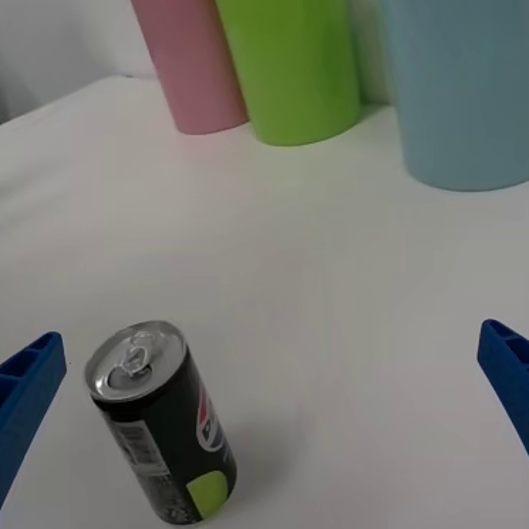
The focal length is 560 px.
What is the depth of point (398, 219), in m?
0.511
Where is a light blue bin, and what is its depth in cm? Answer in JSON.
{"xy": [474, 64], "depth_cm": 46.1}
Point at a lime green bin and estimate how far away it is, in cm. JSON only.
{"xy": [287, 41], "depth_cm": 63.5}
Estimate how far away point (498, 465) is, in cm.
29.1
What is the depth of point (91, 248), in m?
0.590
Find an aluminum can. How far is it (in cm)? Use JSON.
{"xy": [162, 421], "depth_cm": 26.4}
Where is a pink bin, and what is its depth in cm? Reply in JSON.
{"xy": [189, 46], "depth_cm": 73.4}
